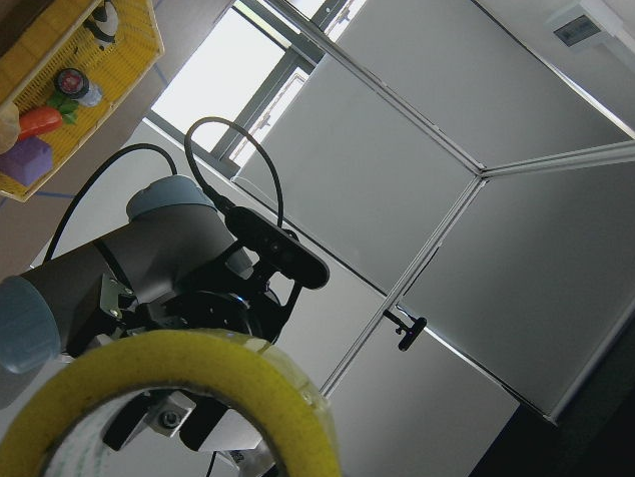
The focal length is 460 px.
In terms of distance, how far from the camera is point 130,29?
843 mm

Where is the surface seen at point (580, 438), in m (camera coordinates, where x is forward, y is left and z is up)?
(2.619, -1.494, -1.136)

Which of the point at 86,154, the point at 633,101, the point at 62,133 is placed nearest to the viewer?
the point at 62,133

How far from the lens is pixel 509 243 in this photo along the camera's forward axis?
285.3 centimetres

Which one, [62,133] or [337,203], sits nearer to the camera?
[62,133]

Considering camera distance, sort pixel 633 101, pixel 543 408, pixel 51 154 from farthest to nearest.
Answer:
pixel 543 408
pixel 633 101
pixel 51 154

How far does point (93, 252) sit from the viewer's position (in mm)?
401

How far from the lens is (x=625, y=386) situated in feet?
8.57

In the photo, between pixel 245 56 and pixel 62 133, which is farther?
pixel 245 56

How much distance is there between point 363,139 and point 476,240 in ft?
3.02

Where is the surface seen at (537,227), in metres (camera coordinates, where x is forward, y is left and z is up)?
(2.868, -1.358, 0.065)

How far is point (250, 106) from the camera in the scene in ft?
9.20

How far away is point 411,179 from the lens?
279.8cm

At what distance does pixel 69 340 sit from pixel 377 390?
2.60 meters

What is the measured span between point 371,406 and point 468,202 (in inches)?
65.36

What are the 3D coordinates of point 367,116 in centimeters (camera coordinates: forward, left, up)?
(276.1, -29.4, 72.2)

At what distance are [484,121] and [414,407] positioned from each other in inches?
69.08

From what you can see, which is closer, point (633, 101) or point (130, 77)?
point (130, 77)

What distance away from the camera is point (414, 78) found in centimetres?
276.7

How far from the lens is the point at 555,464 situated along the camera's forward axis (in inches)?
103.83

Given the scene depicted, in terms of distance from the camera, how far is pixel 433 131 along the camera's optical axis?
1.41m

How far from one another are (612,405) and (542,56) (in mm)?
2070

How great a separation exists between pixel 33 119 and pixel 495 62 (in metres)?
2.70
